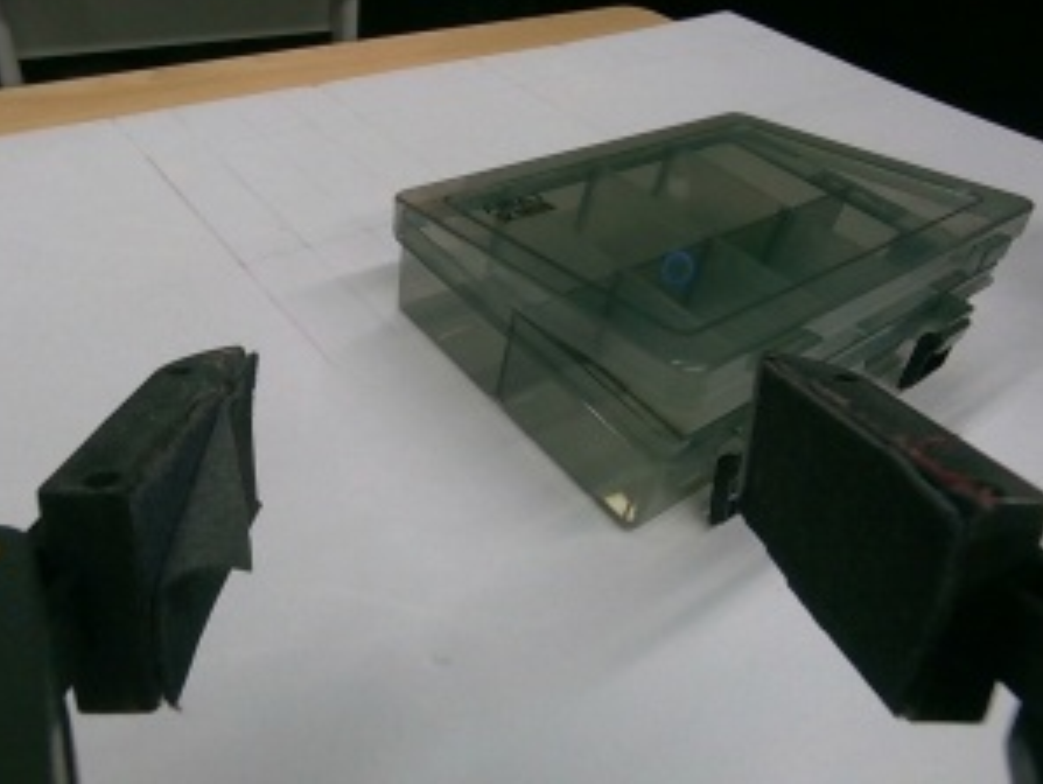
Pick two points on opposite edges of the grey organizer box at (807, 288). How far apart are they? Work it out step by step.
Real size ≈ 20.3 cm
Opposite edges: (466, 370), (1014, 239)
Size in the image = √((1014 − 466)² + (370 − 239)²) = 563 px
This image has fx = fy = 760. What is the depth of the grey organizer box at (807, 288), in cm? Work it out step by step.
Depth = focal length × real size ÷ size in the image = 760 × 20.3 ÷ 563 = 27.4 cm
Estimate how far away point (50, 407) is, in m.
0.239
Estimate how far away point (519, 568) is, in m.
0.212
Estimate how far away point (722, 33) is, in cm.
60.7
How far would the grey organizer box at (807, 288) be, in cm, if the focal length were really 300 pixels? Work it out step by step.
Depth = focal length × real size ÷ size in the image = 300 × 20.3 ÷ 563 = 10.8 cm
